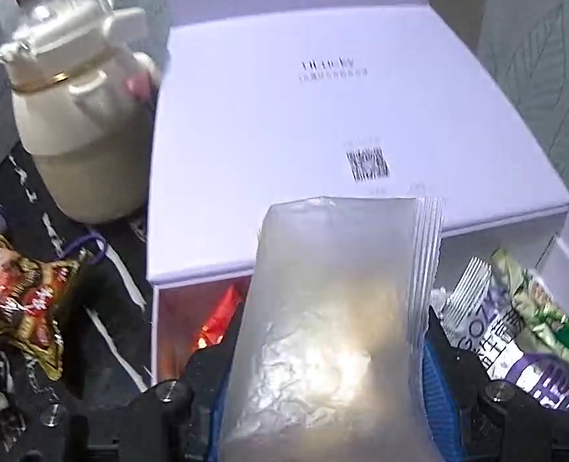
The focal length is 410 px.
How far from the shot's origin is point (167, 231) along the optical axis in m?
0.186

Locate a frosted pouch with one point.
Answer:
(333,343)

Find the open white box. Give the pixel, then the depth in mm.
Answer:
[471, 251], 190 mm

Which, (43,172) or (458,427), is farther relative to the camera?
(43,172)

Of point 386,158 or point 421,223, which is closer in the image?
point 421,223

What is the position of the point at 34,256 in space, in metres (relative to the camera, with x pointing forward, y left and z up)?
(0.272, 0.196, -0.022)

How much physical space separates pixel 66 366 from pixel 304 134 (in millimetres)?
198

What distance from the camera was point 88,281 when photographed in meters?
0.253

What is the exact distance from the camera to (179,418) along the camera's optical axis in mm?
76

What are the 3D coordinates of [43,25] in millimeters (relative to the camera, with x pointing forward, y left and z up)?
(182, 144, 115)

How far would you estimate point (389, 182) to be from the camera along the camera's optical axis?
19.3cm

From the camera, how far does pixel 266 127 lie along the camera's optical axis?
218 mm

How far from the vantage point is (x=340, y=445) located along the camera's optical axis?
0.075 metres

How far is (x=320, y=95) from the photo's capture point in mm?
231

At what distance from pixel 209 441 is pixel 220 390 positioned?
1.2cm

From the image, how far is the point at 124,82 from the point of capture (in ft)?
0.743

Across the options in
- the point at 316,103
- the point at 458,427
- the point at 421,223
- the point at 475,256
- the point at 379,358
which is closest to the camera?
the point at 458,427

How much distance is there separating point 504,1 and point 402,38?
0.177 meters

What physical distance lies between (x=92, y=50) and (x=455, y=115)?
0.724 ft
